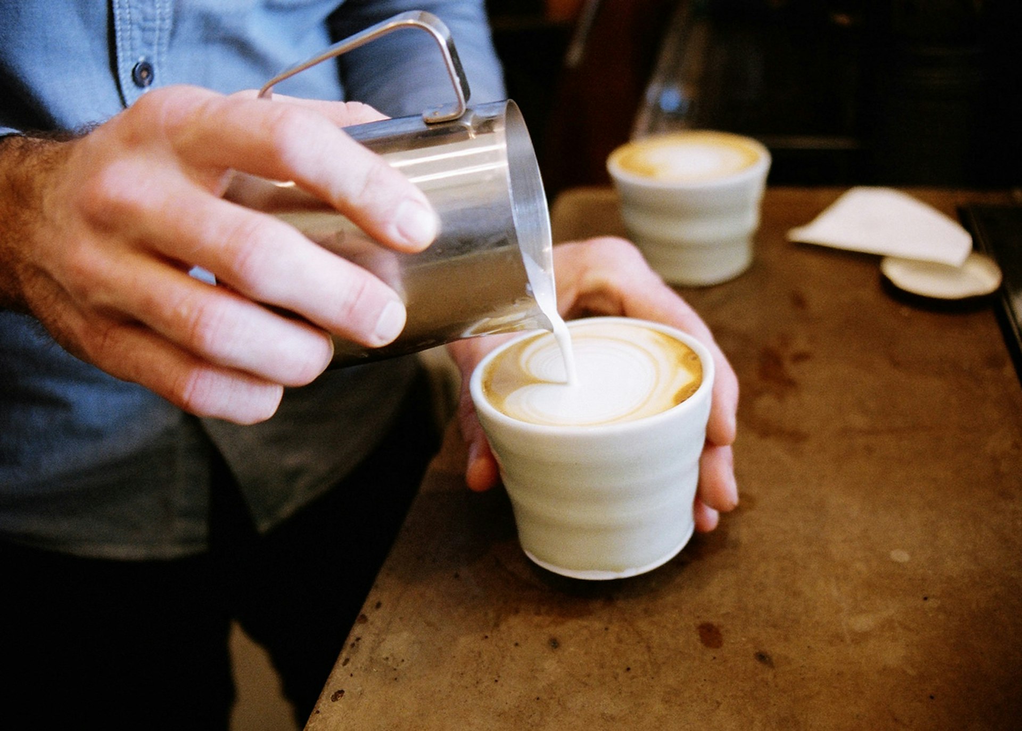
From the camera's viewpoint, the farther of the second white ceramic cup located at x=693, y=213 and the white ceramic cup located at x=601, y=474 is the second white ceramic cup.
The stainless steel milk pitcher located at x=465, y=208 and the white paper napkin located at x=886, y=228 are 37.3 centimeters apart.
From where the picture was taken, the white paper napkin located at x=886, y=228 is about 64.4 centimeters away.
